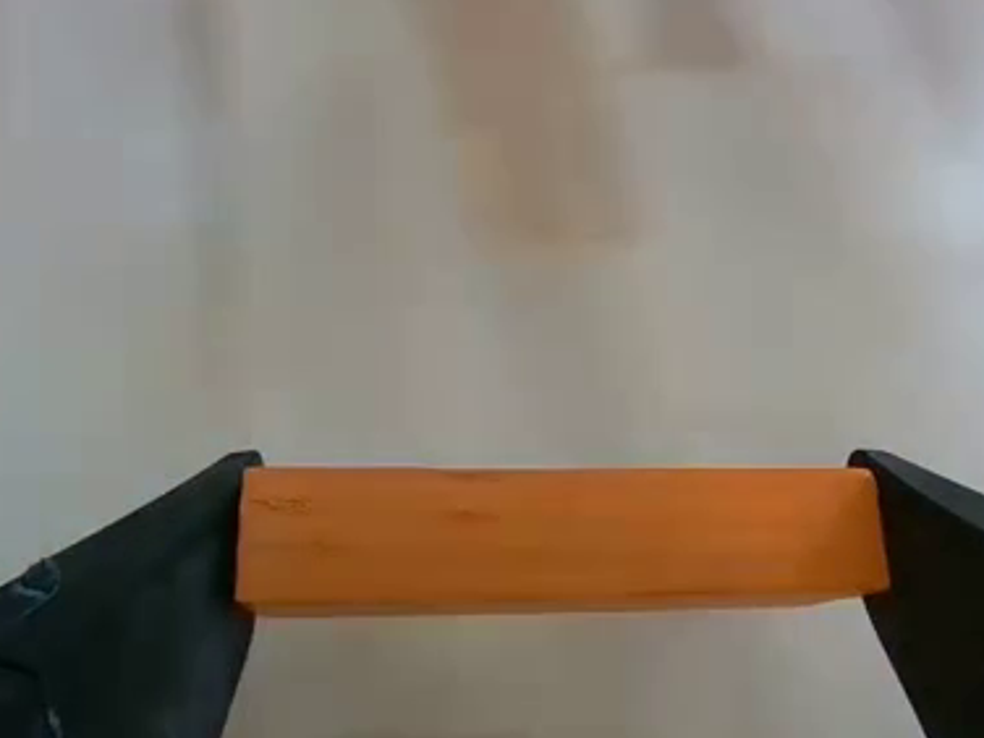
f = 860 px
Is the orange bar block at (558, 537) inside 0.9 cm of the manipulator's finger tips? Nope
